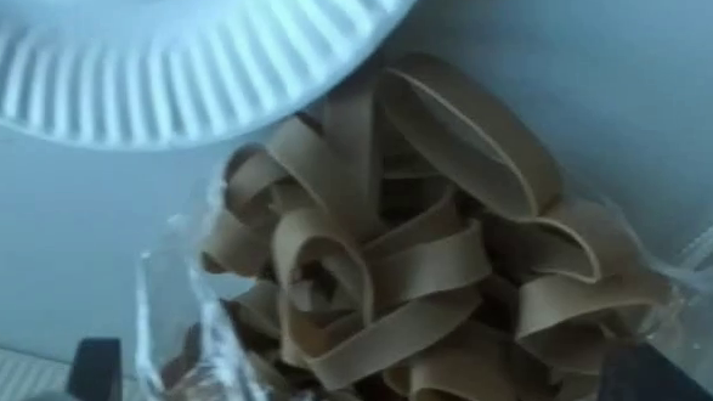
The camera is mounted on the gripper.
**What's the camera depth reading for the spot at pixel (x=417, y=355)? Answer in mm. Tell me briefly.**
244 millimeters from the camera.

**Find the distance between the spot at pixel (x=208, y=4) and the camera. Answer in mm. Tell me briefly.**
243 millimeters.

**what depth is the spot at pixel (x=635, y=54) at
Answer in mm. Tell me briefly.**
Depth: 243 millimeters.

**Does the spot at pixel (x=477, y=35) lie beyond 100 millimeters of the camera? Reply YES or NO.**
YES

